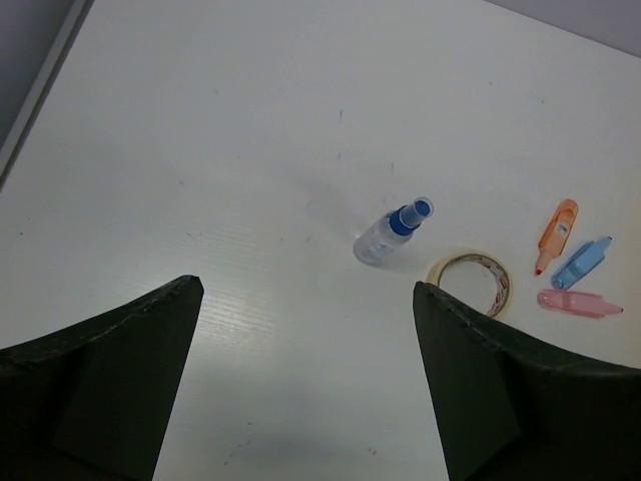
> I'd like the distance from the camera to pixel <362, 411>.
Depth: 37.6 centimetres.
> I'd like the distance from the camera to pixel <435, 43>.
Depth: 51.9 centimetres.
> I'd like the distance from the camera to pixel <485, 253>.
Depth: 45.0 centimetres.
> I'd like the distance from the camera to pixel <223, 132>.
Depth: 42.0 centimetres.
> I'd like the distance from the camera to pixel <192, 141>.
Depth: 41.0 centimetres.
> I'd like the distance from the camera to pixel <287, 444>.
Depth: 35.4 centimetres.
